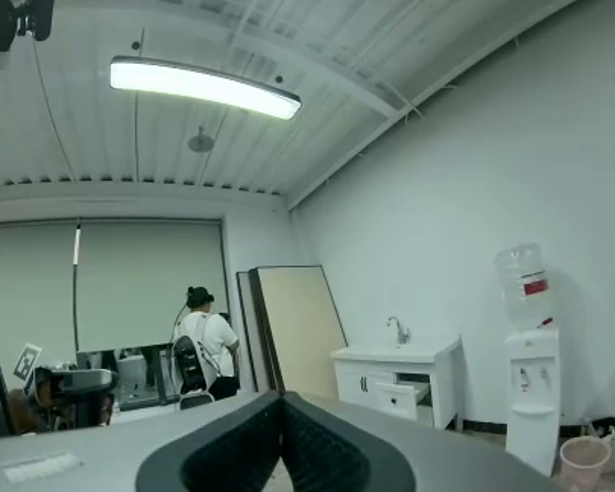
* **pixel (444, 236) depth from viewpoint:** 176.0 cm.
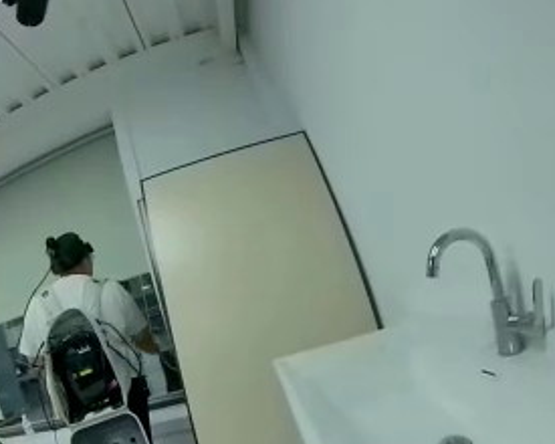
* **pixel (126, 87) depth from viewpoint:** 210.4 cm.
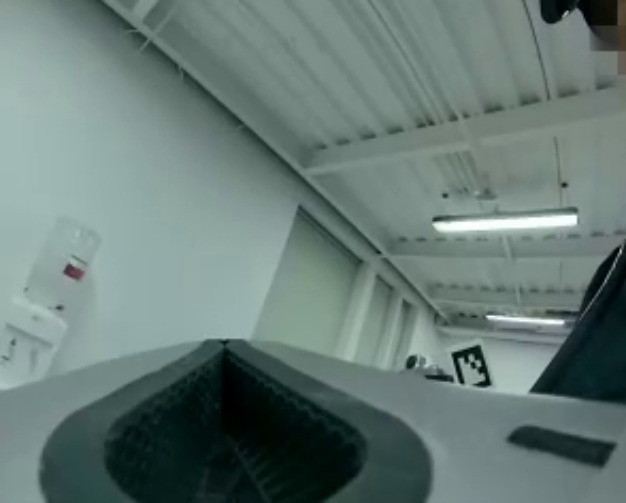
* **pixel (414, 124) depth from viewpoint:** 233.1 cm.
